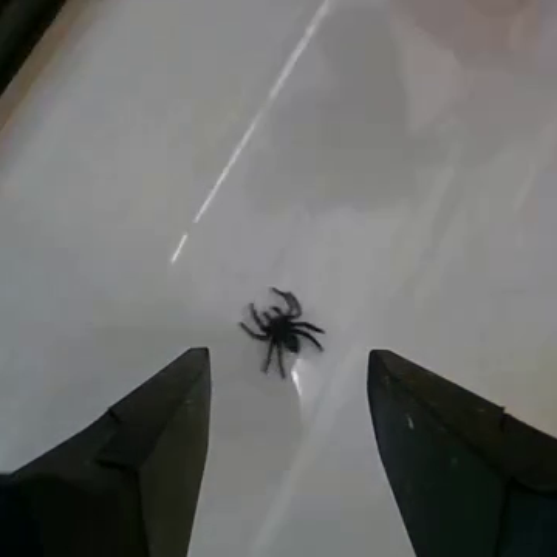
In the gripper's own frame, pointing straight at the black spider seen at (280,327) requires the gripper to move down.
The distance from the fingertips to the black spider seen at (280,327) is 92 millimeters.
